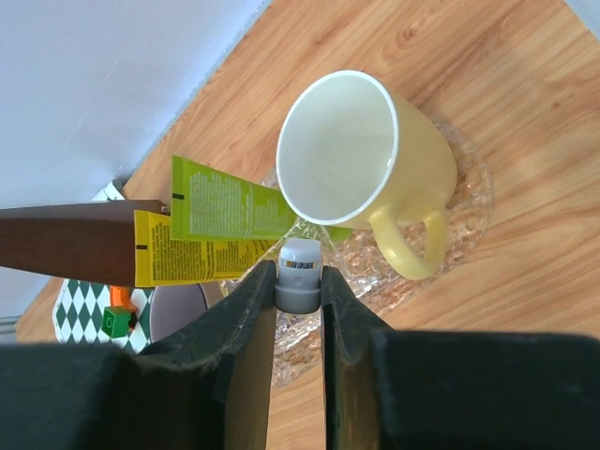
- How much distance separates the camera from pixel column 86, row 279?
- Pixel column 86, row 279 sits about 421 millimeters away.
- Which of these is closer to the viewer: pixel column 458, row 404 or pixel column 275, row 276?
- I'd say pixel column 458, row 404.
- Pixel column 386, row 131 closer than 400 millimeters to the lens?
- yes
